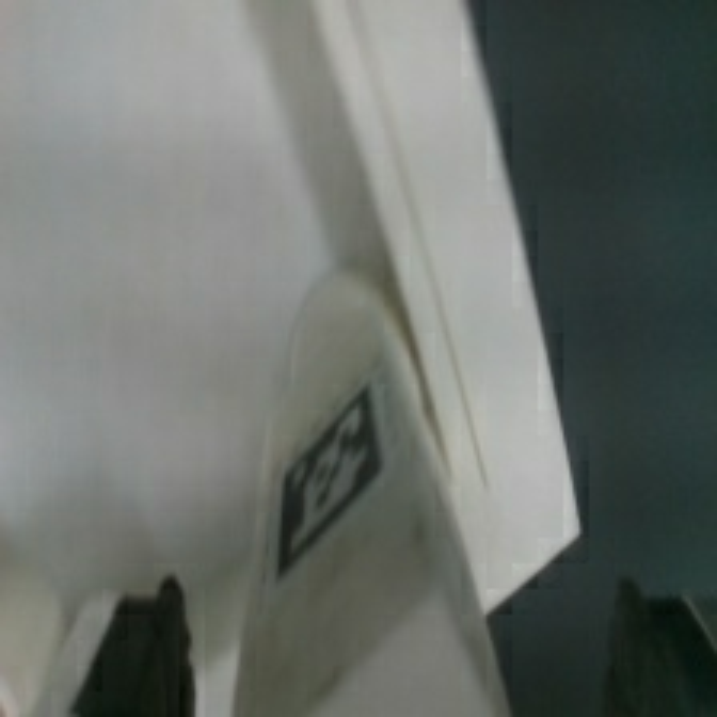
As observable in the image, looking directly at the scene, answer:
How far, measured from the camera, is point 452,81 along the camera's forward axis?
0.11m

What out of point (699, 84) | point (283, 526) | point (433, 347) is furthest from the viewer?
point (699, 84)

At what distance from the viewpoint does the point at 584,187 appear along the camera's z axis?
0.483 feet

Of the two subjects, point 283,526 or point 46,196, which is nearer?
point 283,526

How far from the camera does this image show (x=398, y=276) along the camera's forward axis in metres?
0.12

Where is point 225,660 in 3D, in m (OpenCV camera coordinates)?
(-0.037, 0.046, 0.135)

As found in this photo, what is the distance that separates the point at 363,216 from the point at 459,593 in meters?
0.08

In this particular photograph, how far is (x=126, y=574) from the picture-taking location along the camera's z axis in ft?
0.51

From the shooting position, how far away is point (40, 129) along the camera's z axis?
0.422 feet

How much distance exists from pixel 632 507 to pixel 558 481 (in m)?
0.06

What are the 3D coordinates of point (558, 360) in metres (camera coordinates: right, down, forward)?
(0.061, 0.001, 0.157)

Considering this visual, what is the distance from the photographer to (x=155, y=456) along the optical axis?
0.487ft

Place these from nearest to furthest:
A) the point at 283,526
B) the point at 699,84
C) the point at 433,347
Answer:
1. the point at 283,526
2. the point at 433,347
3. the point at 699,84

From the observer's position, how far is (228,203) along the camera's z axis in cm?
13.6

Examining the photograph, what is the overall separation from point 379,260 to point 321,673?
8.8 centimetres

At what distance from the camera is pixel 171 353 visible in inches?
5.63

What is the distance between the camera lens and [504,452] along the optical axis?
0.13 m

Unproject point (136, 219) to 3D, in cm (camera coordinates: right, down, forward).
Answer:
(-6.1, -2.0, 13.5)

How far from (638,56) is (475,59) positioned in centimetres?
6.2

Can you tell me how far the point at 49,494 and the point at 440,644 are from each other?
5.24 inches

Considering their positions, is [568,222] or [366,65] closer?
[366,65]

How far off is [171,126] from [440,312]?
0.243ft

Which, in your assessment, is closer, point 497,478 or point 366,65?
point 366,65
